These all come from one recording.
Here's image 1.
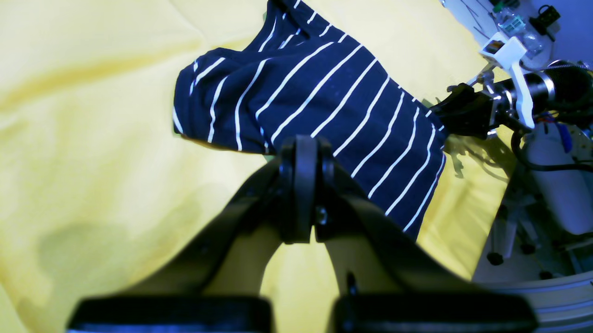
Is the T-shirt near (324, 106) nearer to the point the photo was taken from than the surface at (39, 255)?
No

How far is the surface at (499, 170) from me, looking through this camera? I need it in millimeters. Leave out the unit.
413

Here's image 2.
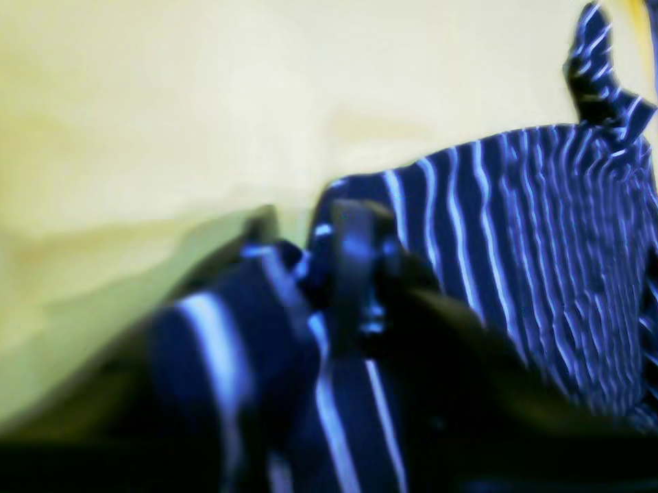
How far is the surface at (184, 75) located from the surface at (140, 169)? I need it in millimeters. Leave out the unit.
32

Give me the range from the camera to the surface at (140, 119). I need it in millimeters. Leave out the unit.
99

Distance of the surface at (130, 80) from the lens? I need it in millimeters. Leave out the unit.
98

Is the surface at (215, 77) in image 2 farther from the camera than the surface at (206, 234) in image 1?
Yes

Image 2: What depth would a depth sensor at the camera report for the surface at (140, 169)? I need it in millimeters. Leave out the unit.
98

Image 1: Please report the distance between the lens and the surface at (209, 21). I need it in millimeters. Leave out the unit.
288

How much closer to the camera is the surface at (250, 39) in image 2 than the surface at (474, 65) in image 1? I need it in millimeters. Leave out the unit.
407

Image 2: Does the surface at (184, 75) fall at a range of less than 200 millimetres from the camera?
Yes

